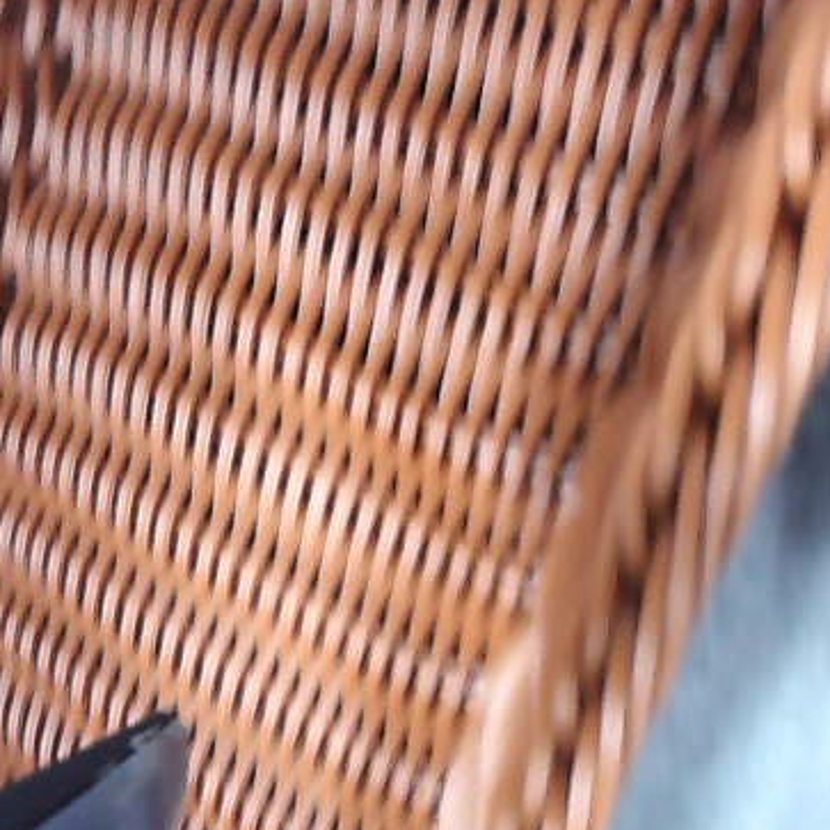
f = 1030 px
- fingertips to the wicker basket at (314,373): 9.5 centimeters
